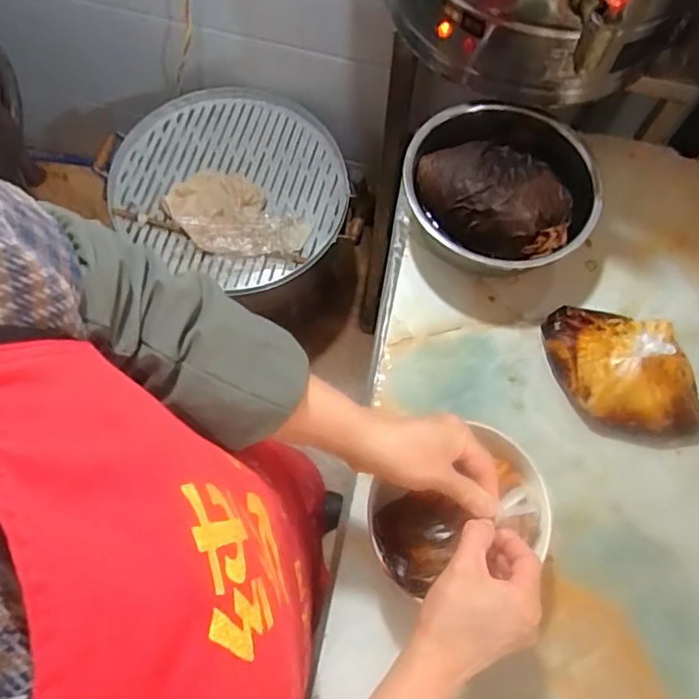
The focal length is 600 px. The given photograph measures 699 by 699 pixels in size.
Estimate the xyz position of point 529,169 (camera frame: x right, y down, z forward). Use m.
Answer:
(0.194, -0.195, 0.639)

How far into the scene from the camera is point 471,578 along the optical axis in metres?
0.418

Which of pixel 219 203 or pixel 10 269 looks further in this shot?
pixel 219 203

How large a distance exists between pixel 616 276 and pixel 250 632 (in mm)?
577

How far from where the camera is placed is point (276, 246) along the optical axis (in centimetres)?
111.2

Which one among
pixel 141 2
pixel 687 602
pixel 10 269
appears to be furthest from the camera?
pixel 141 2

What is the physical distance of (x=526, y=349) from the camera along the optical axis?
25.54 inches

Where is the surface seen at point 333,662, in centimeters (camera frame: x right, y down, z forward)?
(-1.4, 27.9, 54.4)

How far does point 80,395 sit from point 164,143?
1.124m

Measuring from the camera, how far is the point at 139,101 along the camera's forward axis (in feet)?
4.684

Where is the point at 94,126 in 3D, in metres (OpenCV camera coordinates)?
(-0.643, -0.565, 1.530)

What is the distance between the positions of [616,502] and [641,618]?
0.103 m

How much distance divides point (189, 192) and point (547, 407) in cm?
81.3

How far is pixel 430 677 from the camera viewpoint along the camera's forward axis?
0.396 meters

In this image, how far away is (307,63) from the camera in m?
1.154

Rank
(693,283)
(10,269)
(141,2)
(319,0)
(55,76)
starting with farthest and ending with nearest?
(55,76), (141,2), (319,0), (693,283), (10,269)

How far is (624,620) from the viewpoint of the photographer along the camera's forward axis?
0.550 metres

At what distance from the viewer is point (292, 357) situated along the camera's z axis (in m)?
0.422

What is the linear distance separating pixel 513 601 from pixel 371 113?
1.002m

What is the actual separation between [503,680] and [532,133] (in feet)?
1.850

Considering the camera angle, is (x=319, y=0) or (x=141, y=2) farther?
(x=141, y=2)

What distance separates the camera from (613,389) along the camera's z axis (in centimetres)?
58.9

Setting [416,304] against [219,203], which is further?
[219,203]
